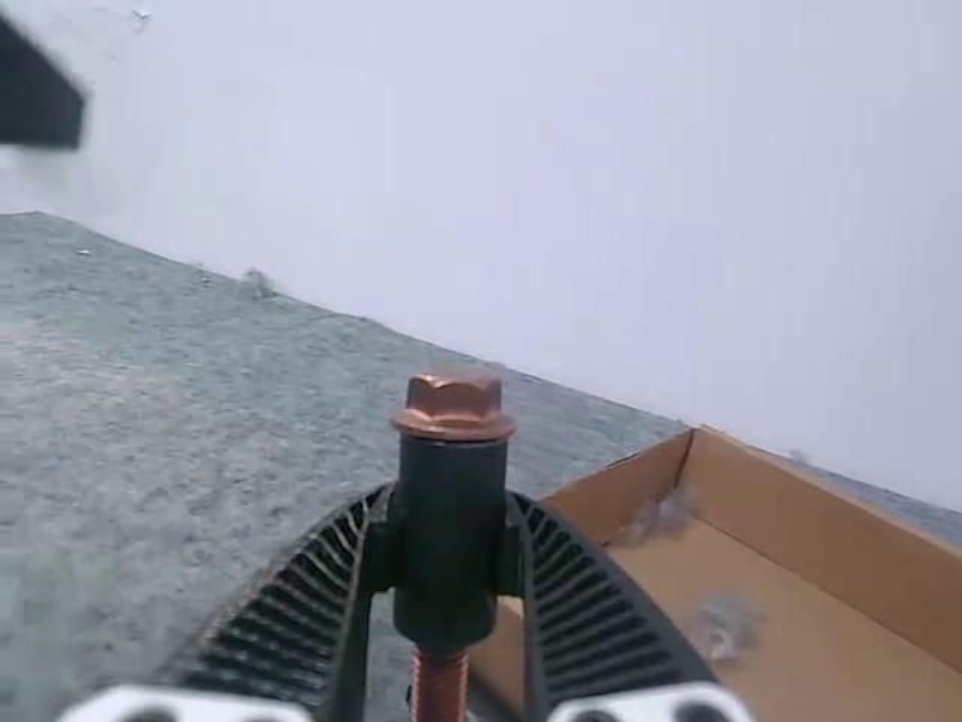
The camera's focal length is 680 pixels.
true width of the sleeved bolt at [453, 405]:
0.011 metres.
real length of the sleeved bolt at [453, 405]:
0.017 metres.
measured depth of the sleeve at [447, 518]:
0.116 metres.
